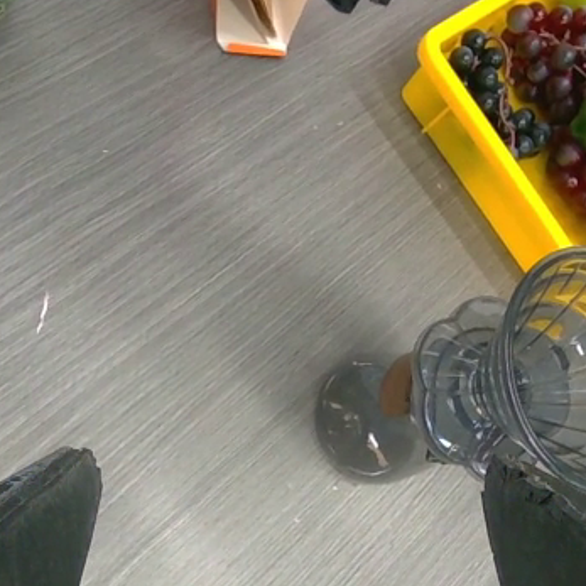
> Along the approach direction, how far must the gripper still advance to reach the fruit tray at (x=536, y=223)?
0.310 metres in the pointing direction.
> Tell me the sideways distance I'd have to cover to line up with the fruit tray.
Looks like 0.173 metres right.
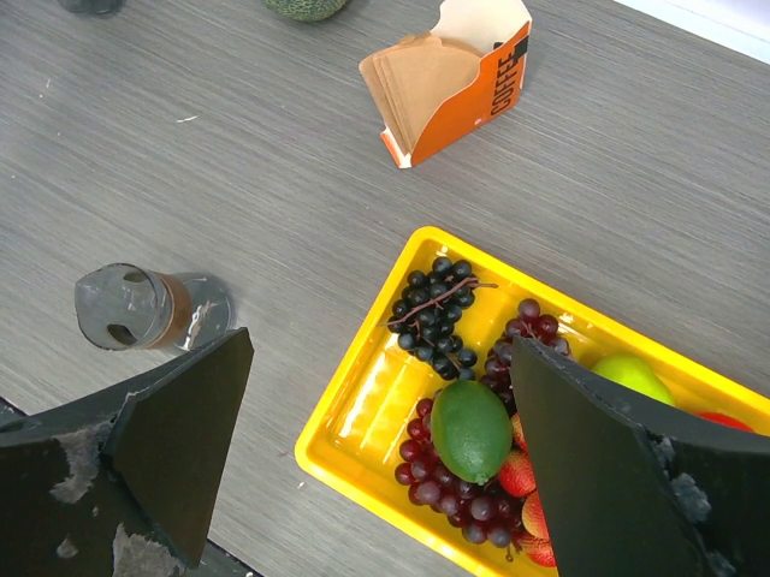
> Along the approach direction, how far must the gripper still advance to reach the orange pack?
0.355 metres in the pointing direction.
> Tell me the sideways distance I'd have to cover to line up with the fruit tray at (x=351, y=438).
Looks like 0.033 metres left.
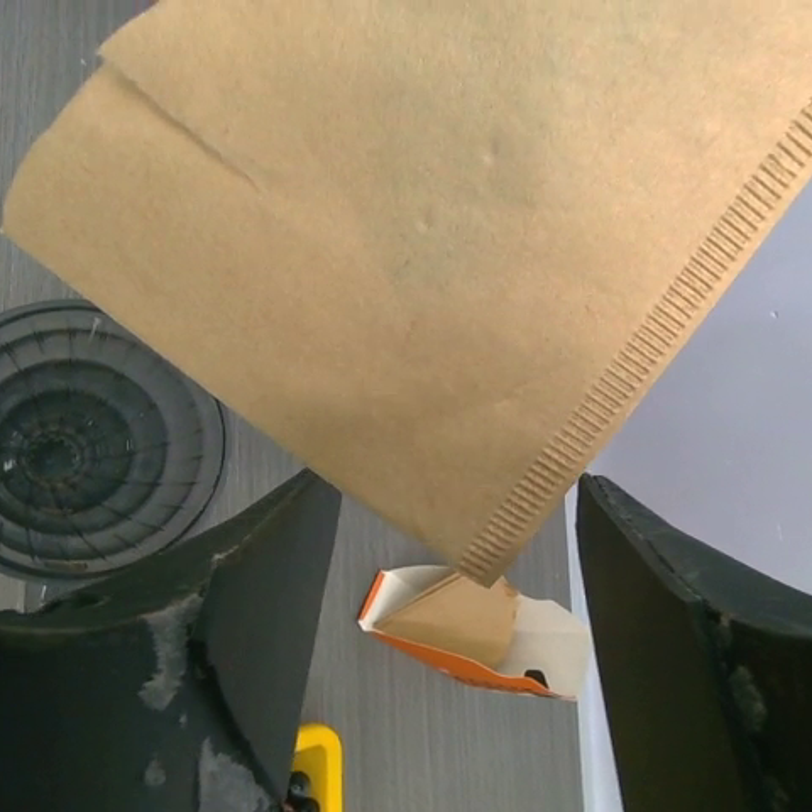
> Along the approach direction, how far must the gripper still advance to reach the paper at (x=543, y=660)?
0.101 metres in the pointing direction.
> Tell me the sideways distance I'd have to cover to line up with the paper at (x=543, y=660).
Looks like 0.064 metres right.
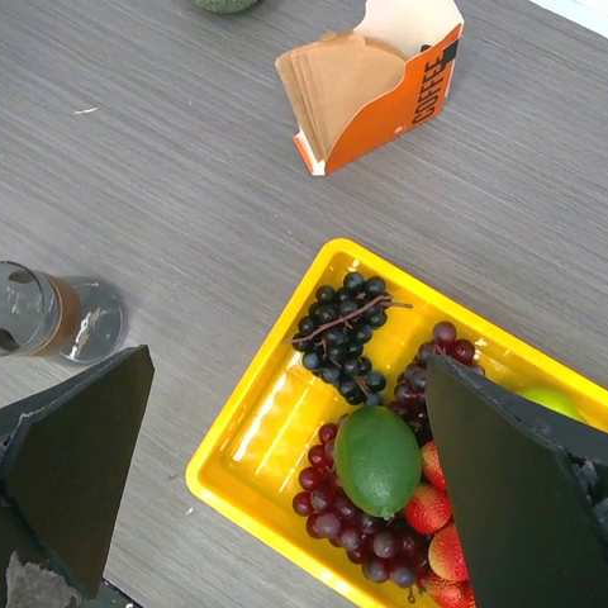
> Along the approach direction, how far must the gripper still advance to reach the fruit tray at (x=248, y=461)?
0.101 metres in the pointing direction.
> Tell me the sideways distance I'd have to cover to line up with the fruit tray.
Looks like 0.040 metres left.
